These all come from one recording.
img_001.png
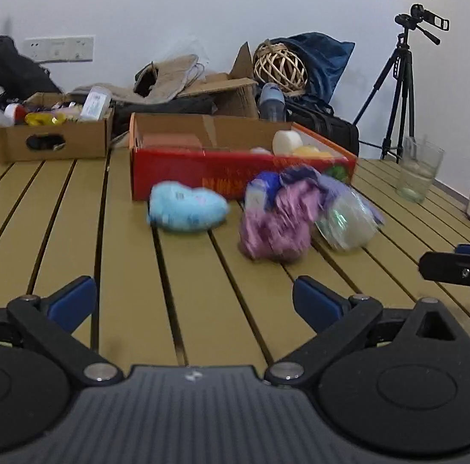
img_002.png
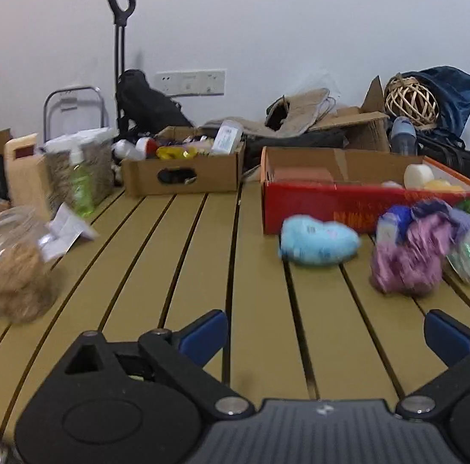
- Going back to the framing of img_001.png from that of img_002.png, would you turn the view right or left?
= right
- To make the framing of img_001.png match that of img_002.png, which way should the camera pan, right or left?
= left
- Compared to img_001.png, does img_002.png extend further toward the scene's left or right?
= left
